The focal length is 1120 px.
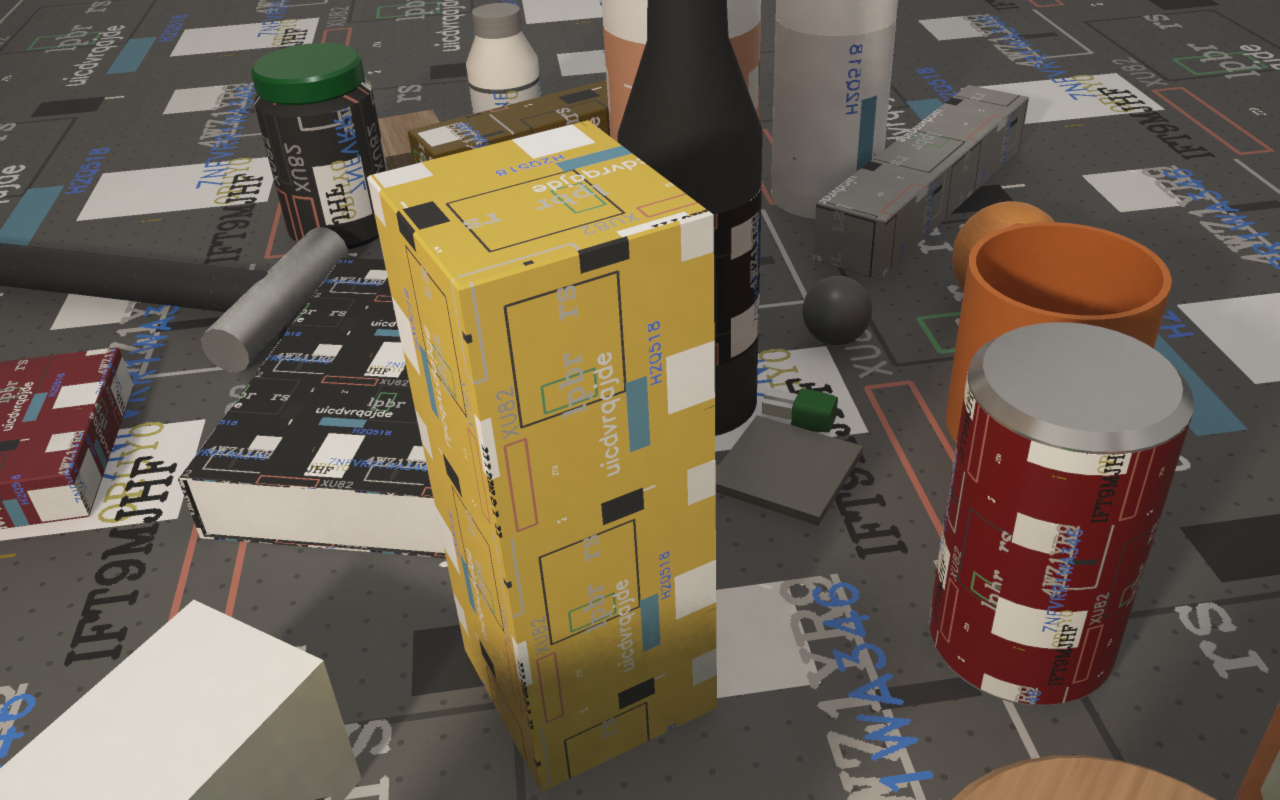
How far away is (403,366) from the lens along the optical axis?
521 millimetres

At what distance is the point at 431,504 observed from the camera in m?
0.452

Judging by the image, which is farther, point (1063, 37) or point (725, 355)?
point (1063, 37)

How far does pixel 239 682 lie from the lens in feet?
1.118

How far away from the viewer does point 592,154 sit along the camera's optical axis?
1.026 feet

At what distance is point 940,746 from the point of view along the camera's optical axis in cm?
38.3

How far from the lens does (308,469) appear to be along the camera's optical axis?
0.463 m

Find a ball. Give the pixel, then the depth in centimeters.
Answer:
(837,310), 55.5 centimeters

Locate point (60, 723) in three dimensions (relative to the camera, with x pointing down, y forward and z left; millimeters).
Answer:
(95, 332, 171)

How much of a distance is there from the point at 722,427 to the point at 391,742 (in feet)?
0.685

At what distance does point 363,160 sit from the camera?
0.657 meters

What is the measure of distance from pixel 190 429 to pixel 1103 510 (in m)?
0.415

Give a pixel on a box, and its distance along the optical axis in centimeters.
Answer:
[918, 181], 64.1 centimeters

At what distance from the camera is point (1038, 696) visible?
1.267ft

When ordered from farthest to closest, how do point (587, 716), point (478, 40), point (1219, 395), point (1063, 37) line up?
point (1063, 37), point (478, 40), point (1219, 395), point (587, 716)

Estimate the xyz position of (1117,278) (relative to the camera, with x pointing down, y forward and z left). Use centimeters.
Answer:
(-5.4, 49.6, -21.1)

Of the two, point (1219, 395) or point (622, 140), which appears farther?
point (1219, 395)

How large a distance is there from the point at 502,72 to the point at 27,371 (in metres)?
0.330

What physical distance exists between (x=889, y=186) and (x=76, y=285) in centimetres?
46.5
